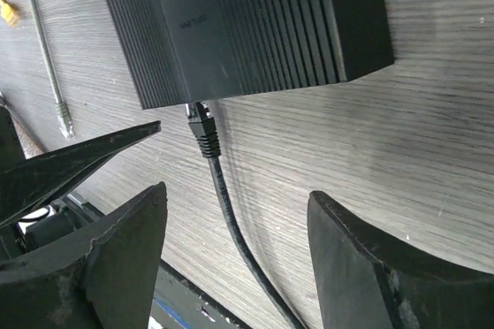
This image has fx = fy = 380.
(1) Give the distance from the end effector fingertips to the black ribbed plastic network switch near <250, 15>.
Solution: 6.7 centimetres
